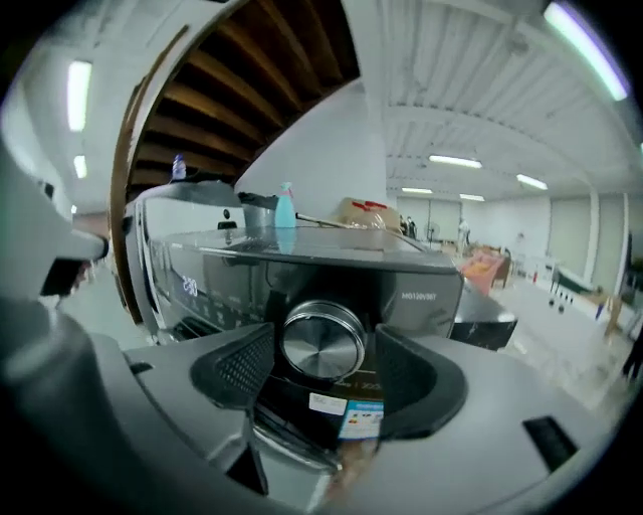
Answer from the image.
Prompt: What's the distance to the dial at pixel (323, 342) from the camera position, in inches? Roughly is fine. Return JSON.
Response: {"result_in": 4}

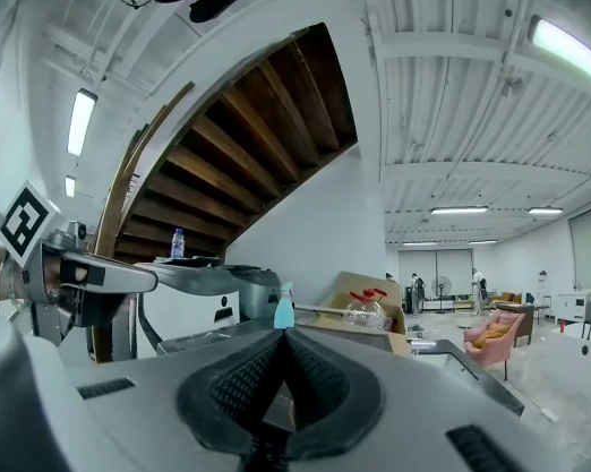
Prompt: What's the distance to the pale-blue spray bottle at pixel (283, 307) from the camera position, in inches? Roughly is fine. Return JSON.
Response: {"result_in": 26}

